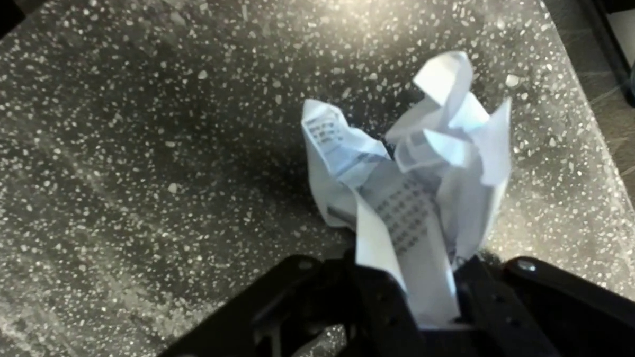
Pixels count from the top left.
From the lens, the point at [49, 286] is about 7.5 in away.
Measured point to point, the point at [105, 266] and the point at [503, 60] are 8.0 in apart.
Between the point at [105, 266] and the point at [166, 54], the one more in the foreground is the point at [166, 54].
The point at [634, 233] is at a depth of 7.2 in.
